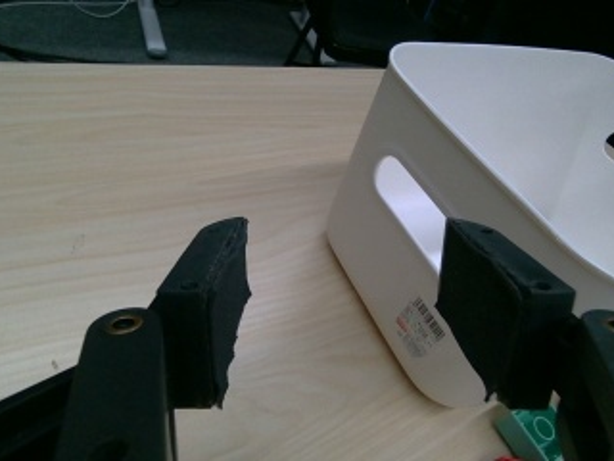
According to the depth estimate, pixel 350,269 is 28.8 cm from the camera.
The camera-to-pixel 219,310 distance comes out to 7.7 cm.
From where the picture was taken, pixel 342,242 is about 29.2 cm away.
